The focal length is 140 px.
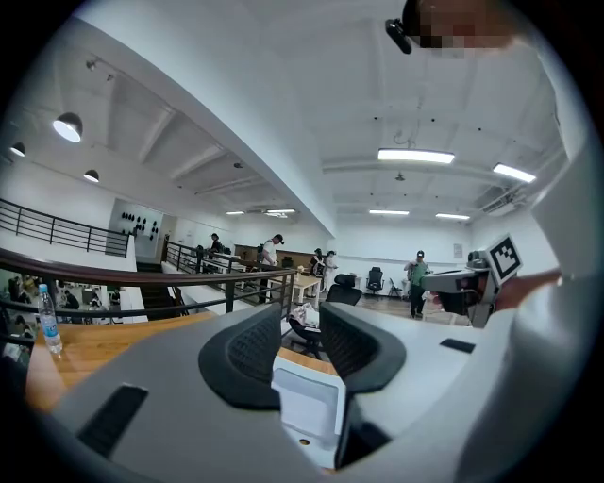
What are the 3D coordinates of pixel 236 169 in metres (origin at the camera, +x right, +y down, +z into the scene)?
(-1.927, -2.056, 3.902)

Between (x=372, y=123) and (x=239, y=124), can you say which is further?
(x=372, y=123)

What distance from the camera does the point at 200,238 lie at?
6213mm

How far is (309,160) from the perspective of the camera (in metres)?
2.541

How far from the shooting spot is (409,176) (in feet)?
9.836

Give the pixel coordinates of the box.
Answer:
[309, 407]

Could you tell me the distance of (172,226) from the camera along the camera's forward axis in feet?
18.185

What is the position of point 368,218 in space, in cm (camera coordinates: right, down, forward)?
(282.8, -74.6, 547.6)

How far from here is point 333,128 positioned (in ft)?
7.472

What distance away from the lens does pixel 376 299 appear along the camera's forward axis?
452.5cm

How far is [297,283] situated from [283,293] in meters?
0.390

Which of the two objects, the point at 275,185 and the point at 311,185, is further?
the point at 311,185

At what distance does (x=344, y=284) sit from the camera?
6.127ft

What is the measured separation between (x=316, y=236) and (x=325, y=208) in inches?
93.55

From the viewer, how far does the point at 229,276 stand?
1.154 meters

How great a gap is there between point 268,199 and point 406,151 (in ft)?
16.399

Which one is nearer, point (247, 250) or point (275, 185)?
point (275, 185)

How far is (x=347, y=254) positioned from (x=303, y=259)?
1915 millimetres
